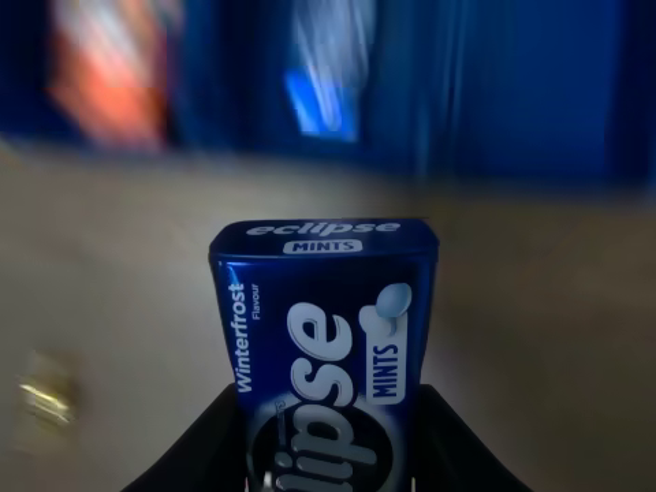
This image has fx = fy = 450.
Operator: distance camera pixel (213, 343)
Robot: Approximately 24.2cm.
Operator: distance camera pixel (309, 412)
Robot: Approximately 7.8cm.
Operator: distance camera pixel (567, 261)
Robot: Approximately 22.6cm.
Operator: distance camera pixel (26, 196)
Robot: Approximately 24.9cm.
